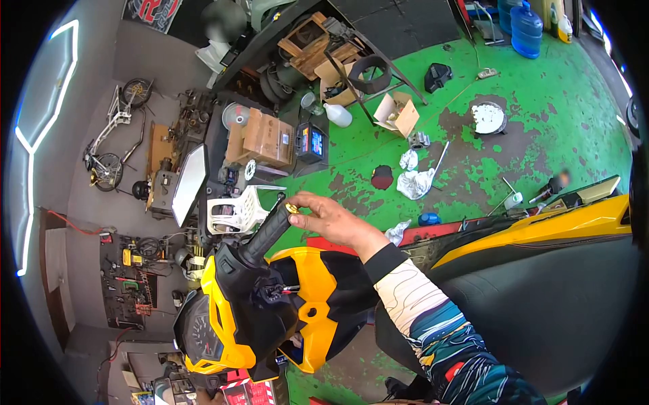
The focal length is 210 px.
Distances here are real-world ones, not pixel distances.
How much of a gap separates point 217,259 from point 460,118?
4.649 feet

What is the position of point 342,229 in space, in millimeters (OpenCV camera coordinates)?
(20, 50, 315)

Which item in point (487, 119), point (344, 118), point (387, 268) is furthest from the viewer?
point (344, 118)

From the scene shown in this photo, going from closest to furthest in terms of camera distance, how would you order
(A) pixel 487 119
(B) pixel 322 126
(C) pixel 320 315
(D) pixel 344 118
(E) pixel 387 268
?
(E) pixel 387 268
(C) pixel 320 315
(A) pixel 487 119
(D) pixel 344 118
(B) pixel 322 126

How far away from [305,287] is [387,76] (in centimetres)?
126.4

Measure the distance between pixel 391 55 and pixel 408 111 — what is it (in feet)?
2.025

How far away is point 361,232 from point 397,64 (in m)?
1.631

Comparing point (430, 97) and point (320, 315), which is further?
point (430, 97)

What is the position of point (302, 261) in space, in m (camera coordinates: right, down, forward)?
(-0.075, 0.186, 0.573)

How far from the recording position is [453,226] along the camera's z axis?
932 mm

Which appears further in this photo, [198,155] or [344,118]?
[344,118]

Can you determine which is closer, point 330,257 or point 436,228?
point 330,257

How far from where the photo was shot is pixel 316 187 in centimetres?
177.1

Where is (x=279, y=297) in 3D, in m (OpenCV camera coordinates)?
(-0.134, 0.275, 0.508)

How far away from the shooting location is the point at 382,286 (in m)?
0.303

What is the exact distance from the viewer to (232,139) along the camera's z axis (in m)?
1.880

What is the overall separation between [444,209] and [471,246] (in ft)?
2.741

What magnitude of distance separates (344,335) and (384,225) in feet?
2.705

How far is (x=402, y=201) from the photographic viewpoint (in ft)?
4.182

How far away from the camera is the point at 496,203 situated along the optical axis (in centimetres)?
87.6

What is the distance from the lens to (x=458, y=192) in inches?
41.04

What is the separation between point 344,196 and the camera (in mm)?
1585

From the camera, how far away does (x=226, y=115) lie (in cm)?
219.7
